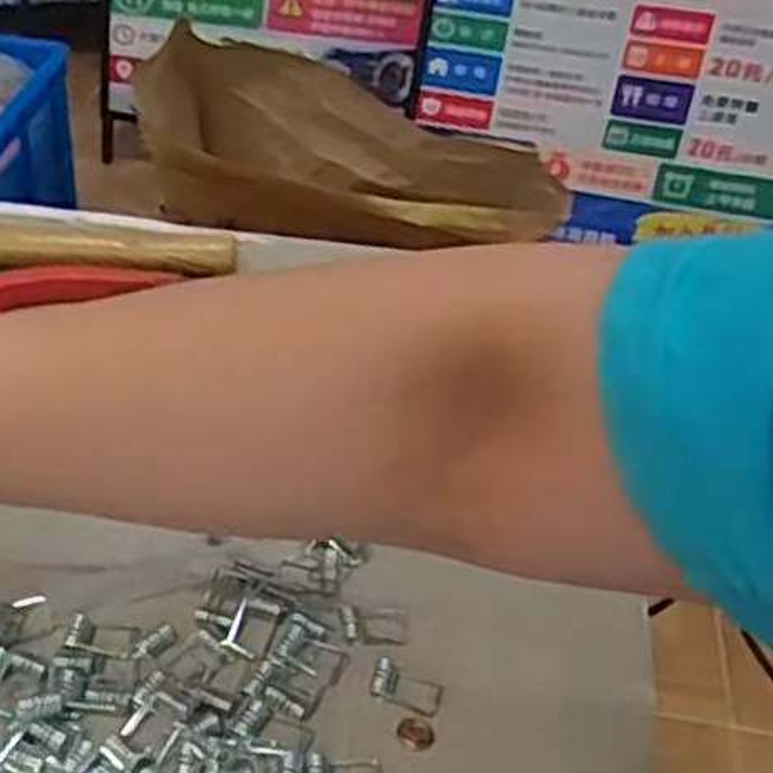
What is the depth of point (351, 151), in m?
0.969
